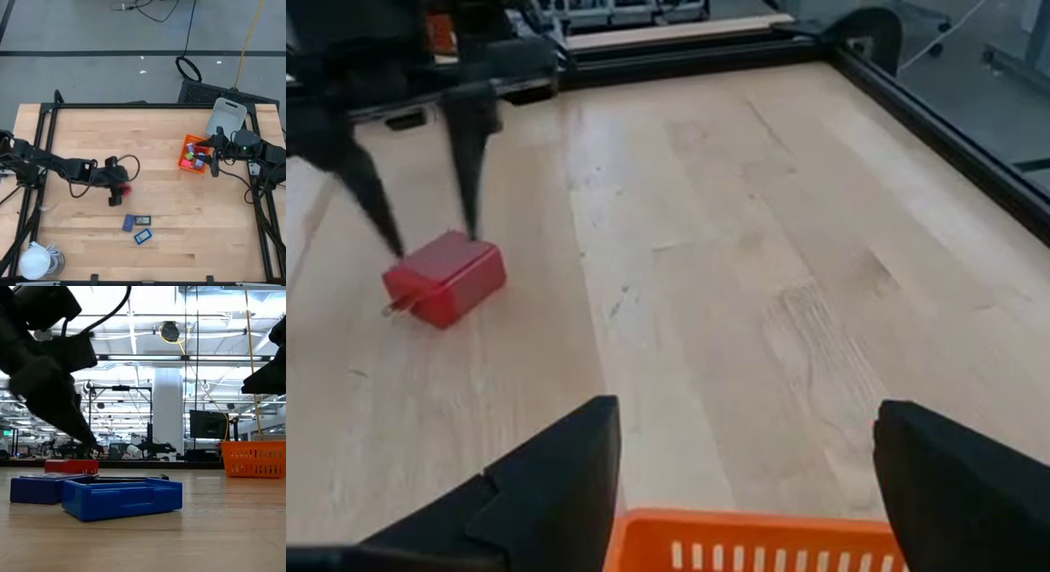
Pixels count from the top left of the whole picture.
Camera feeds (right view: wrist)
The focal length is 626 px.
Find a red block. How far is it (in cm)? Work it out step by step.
Position in the image: (445, 276)
Opposite edges: (403, 310), (493, 243)
Apparent span = √((493 − 403)² + (310 − 243)²) = 112 px
Real span ≈ 6.5 cm
Depth = focal length × real span / apparent span = 626 × 6.5 / 112 = 36.3 cm
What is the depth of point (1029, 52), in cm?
285.0
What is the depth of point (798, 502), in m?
0.272
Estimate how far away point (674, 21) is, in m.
2.144
